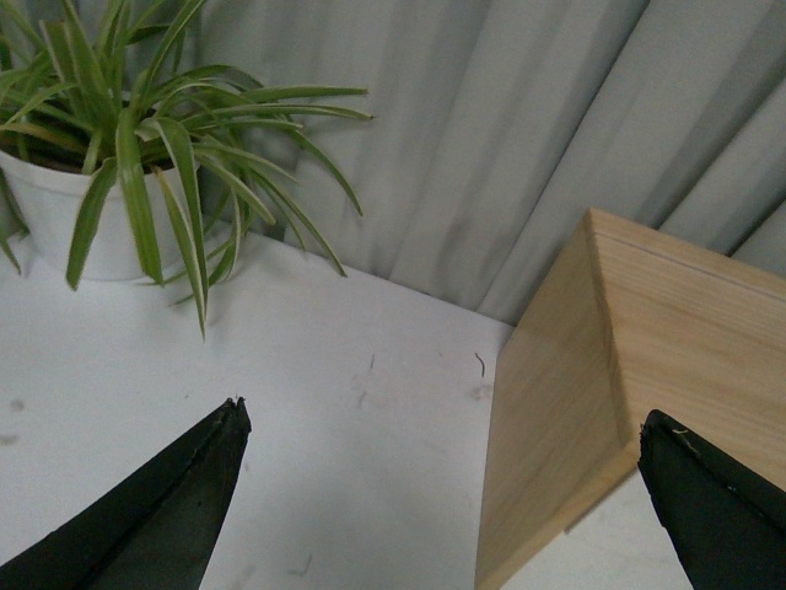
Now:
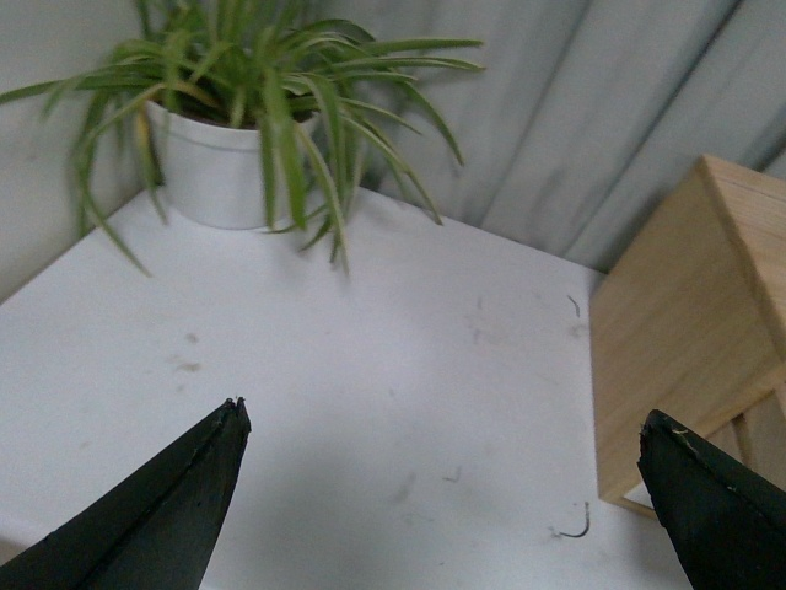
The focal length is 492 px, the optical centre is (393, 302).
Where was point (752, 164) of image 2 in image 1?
[647, 218]
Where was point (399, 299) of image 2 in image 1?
[281, 357]
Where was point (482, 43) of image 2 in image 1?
[366, 92]
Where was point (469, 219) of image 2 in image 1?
[378, 271]
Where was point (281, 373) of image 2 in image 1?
[119, 443]
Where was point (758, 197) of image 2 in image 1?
[640, 254]
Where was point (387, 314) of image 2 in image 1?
[263, 374]
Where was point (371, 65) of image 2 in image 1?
[254, 112]
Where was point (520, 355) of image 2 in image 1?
[408, 421]
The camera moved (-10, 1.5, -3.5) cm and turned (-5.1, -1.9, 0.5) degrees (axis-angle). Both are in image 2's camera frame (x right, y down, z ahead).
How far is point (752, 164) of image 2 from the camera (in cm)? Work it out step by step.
Same point in image 1: (647, 218)
Lens distortion: small
With the camera's turn undone = (647, 218) rotated by (5.1, 1.9, -0.5) degrees = (672, 168)
Shift in x = 672 - 752 = -80 px
Pixels from centre = 672 - 393 = 279 px
Depth = (focal length · move right - pixels from centre · move ahead) / shift = (492 · (-10) - 279 · (-3.5)) / (-80) = (-4920 - (-976.5)) / (-80) = -3943.5 / (-80) = 49.3 cm
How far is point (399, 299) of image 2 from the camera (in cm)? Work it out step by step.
Same point in image 1: (281, 357)
Lens distortion: small
With the camera's turn undone = (281, 357) rotated by (5.1, 1.9, -0.5) degrees = (299, 314)
Shift in x = 299 - 399 = -100 px
Pixels from centre = 299 - 393 = -94 px
Depth = (focal length · move right - pixels from centre · move ahead) / shift = (492 · (-10) - (-94) · (-3.5)) / (-100) = (-4920 - 329) / (-100) = -5249 / (-100) = 52.5 cm
